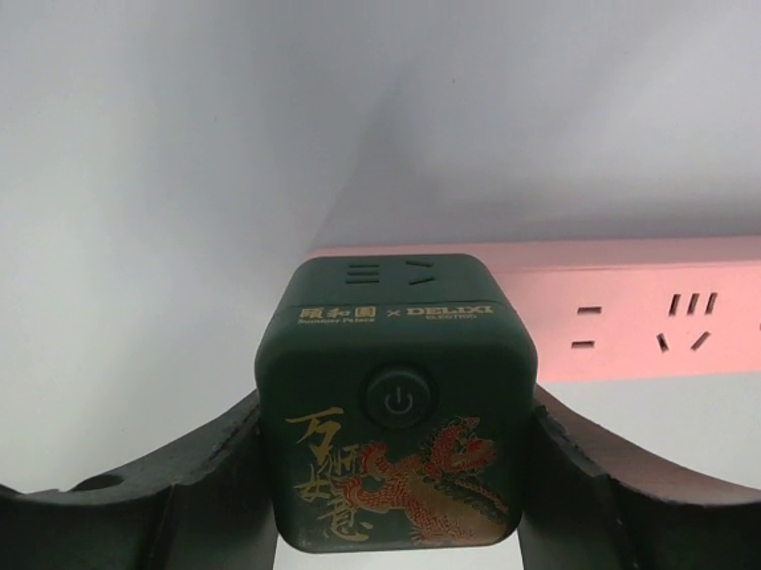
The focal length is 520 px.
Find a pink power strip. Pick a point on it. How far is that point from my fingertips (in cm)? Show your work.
Where the fingertips would meet: at (398, 383), depth: about 14.9 cm
Pink power strip: at (660, 308), depth: about 16.1 cm
Ahead = object depth - fingertip depth = 16.1 - 14.9 = 1.2 cm
Right of the fingertips: about 8.2 cm
Down from the fingertips: about -2.2 cm
Total distance = sqrt(ahead^2 + right^2 + down^2) = sqrt(1.2^2 + 8.2^2 + (-2.2)^2) = 8.6 cm
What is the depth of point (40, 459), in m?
0.205
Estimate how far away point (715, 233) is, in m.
0.177
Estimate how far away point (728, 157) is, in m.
0.163
